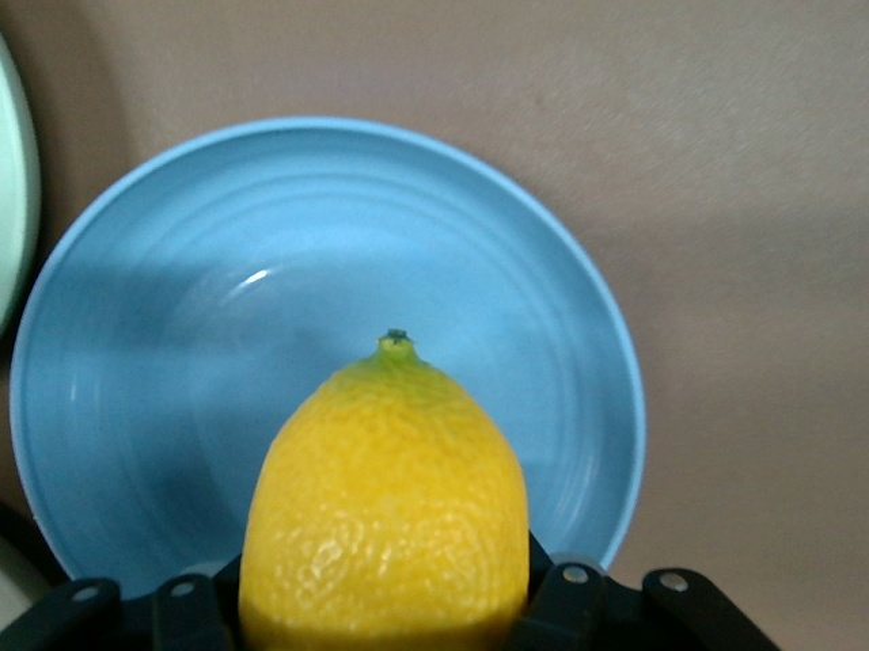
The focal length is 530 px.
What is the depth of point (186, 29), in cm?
16.4
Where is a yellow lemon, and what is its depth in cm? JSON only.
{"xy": [386, 495], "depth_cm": 9.5}
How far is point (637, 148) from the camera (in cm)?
16.9
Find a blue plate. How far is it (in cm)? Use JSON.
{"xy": [177, 353], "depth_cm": 17.3}
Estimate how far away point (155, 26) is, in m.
0.16
